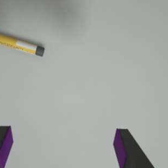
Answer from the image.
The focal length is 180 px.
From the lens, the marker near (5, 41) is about 19.2 centimeters away.
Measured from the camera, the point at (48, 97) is 24.5 centimeters away.
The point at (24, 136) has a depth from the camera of 27.5 centimeters.
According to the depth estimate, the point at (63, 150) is 29.9 centimeters from the camera.
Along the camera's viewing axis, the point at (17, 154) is 29.2 centimeters out.
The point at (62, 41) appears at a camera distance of 21.1 centimeters.
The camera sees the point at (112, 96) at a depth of 25.6 centimeters.
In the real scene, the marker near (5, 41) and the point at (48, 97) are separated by 9.3 centimeters, point to point.
